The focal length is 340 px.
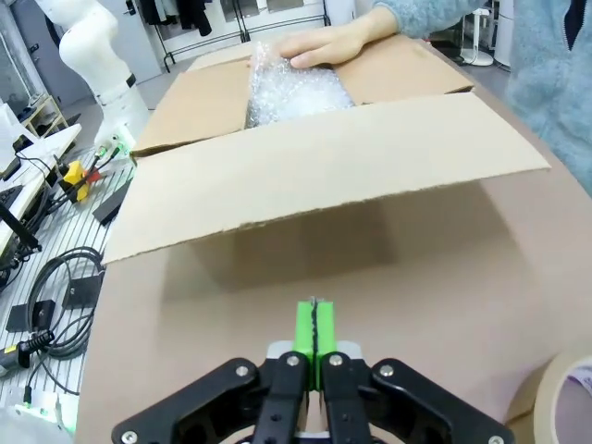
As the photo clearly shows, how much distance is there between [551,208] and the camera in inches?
11.35

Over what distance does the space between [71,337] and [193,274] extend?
338 mm

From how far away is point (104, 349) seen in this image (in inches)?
10.98

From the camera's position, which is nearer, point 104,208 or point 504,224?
point 504,224

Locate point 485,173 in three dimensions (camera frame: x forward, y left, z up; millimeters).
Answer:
(202, -132, 39)

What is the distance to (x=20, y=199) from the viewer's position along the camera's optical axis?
28.12 inches

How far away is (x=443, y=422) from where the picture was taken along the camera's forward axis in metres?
0.072

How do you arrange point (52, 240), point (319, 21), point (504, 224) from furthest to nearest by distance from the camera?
1. point (319, 21)
2. point (52, 240)
3. point (504, 224)

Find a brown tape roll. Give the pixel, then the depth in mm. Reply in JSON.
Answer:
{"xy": [555, 399], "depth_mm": 140}

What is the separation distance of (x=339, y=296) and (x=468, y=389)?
135 millimetres

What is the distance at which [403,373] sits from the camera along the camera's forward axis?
0.093 meters

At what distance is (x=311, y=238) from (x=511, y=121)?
0.357 meters

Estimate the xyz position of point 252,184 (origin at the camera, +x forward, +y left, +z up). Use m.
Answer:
(0.236, 0.032, 0.032)

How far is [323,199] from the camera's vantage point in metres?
0.212

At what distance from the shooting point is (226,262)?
325 millimetres

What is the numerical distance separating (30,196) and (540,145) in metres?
1.153

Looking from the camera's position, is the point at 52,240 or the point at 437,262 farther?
the point at 52,240

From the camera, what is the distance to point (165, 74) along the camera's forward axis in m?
3.610
